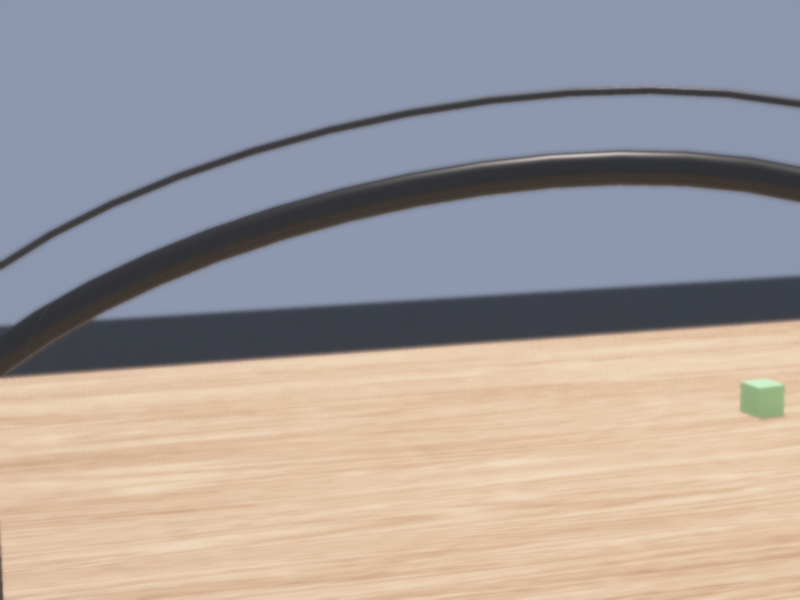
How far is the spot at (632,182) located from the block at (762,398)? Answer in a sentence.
The distance from the spot at (632,182) to the block at (762,398) is 421 mm.
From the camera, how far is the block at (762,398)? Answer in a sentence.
By my estimate, the block at (762,398) is 1027 mm from the camera.
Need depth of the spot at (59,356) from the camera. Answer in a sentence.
From the viewpoint of this photo, the spot at (59,356) is 4642 mm away.
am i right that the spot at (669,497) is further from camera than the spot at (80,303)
yep
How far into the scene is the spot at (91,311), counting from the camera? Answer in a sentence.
The spot at (91,311) sits 642 mm from the camera.
